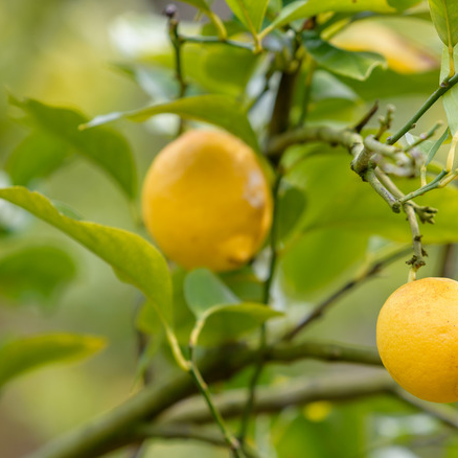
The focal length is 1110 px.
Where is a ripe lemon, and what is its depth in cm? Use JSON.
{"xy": [207, 201], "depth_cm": 51.9}
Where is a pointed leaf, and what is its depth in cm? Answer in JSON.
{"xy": [105, 245], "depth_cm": 48.2}
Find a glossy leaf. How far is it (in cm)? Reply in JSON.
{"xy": [376, 216], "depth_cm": 54.6}
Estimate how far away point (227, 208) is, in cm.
52.0
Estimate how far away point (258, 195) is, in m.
0.532
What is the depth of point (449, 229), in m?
0.530
